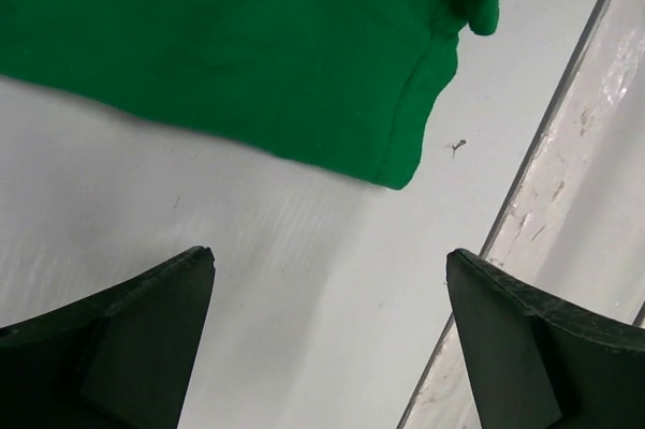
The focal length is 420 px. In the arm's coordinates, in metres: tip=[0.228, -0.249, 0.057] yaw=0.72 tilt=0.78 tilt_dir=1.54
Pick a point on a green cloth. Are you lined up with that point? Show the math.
Green cloth: at (308, 53)
Where the gripper would land if lowered straight down: (271, 213)
Error right in the image ≈ 0.018 m
Error up in the image ≈ 0.068 m
Image right, in the arm's axes = (cos(yaw), sin(yaw)) = (cos(0.72), sin(0.72)) = (0.752, 0.659)
Image up, in the arm's axes = (-sin(yaw), cos(yaw)) = (-0.659, 0.752)
Move = error right × image right + error up × image up = 0.018 × (0.752, 0.659) + 0.068 × (-0.659, 0.752) = (-0.031, 0.063) m
Target = tip + move = (0.228, -0.249) + (-0.031, 0.063) = (0.197, -0.186) m
Length of the move = √((-0.031)² + 0.063²) = 0.070 m
Lined up (within 0.02 m)? 0.070 ≥ 0.02, so no
